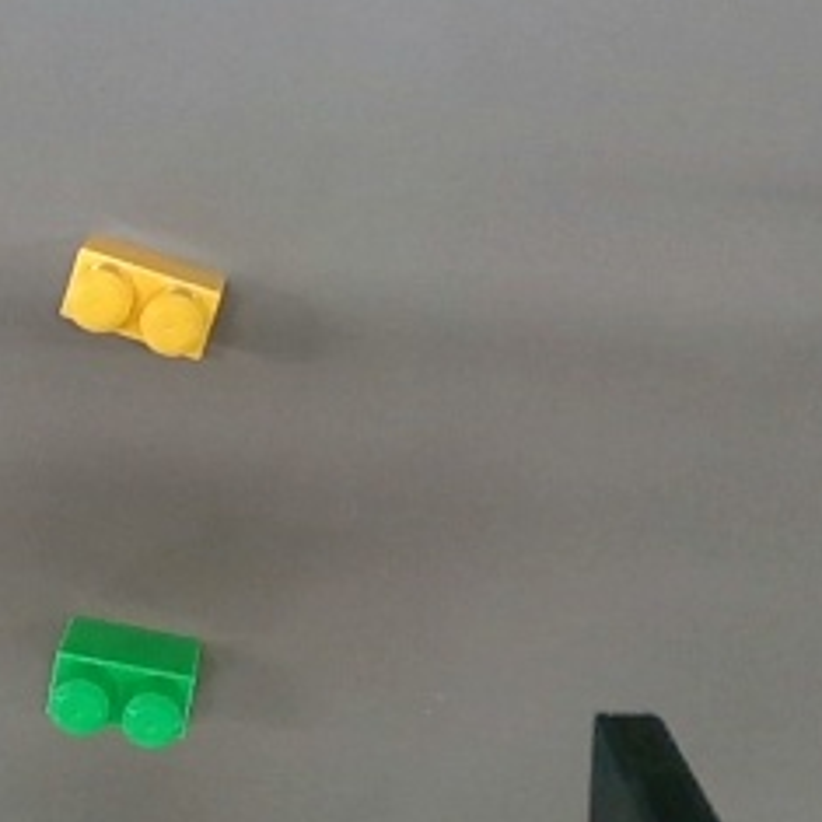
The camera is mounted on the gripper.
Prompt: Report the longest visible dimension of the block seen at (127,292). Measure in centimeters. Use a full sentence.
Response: The longest measurement of the block seen at (127,292) is around 6.1 cm.

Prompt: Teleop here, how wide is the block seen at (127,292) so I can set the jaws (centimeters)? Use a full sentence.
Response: The breadth of the block seen at (127,292) is about 3.9 cm.

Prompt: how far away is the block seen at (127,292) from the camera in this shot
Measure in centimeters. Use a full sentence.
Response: From the look of it, the block seen at (127,292) is 56.0 cm from the camera.

